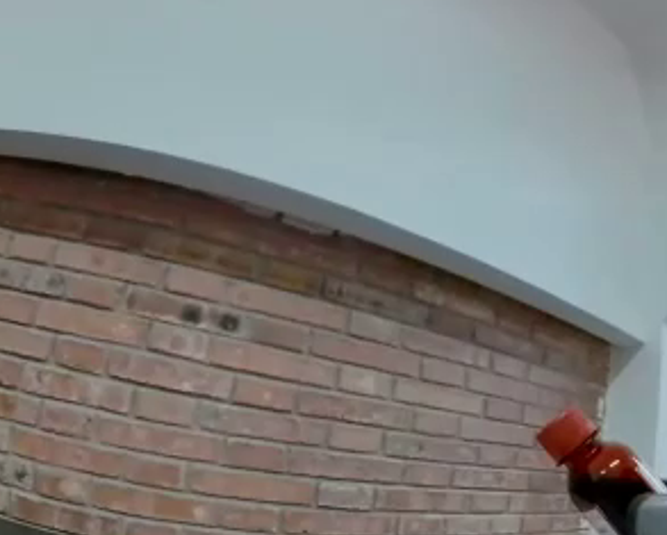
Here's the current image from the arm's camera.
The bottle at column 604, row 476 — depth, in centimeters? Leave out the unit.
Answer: 10.9
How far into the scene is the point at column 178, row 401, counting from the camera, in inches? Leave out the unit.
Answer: 25.0
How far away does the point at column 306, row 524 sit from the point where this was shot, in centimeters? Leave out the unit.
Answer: 57.4
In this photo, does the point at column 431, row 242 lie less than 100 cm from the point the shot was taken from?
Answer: Yes
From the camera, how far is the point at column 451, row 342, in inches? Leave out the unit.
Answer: 30.4
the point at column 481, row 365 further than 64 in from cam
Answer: No
